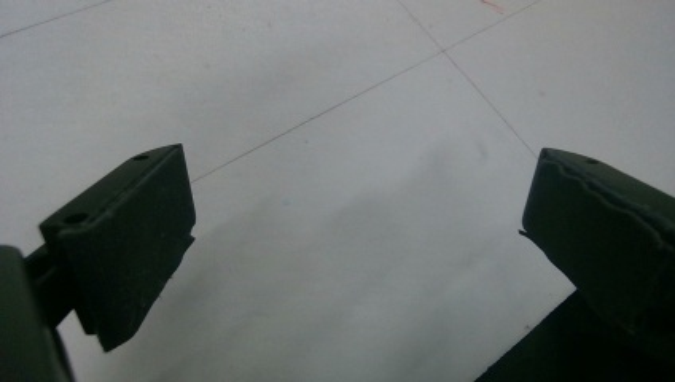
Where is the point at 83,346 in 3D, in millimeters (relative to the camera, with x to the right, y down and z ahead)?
(-76, 46, 102)

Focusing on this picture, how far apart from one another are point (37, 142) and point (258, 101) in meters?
0.081

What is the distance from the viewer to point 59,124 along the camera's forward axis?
5.04 inches

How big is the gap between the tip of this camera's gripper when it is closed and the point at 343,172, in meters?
0.026

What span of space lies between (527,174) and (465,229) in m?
0.039

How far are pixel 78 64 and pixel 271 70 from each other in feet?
0.249

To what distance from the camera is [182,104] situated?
0.135 metres

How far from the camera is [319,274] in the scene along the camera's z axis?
12.0 centimetres

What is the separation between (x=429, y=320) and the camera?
118mm

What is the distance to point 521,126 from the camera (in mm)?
148

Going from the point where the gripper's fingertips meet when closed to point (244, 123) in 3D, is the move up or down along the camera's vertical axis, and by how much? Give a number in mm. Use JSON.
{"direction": "up", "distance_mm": 22}

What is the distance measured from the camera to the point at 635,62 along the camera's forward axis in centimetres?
16.8

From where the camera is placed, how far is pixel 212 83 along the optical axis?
140 mm

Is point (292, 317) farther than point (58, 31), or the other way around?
point (58, 31)

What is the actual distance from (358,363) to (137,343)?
0.232ft

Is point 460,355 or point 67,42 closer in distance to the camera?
point 460,355

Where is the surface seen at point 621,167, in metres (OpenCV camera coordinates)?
(0.122, -0.010, 0.147)

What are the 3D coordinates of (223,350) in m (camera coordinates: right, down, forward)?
(-0.036, 0.051, 0.109)

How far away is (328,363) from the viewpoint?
0.111m

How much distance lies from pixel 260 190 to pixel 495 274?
0.092m

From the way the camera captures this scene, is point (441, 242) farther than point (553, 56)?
No

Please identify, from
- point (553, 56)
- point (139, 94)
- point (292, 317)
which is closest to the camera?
point (292, 317)

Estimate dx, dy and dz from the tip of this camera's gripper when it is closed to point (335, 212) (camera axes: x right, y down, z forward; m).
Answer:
(-0.006, 0.012, 0.020)

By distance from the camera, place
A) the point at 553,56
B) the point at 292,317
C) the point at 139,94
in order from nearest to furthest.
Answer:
the point at 292,317
the point at 139,94
the point at 553,56

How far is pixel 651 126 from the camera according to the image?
0.156m

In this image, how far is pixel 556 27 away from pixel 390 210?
13.1 centimetres

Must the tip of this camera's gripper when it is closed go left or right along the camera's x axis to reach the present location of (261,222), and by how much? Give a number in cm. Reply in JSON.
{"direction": "left", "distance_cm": 3.2}
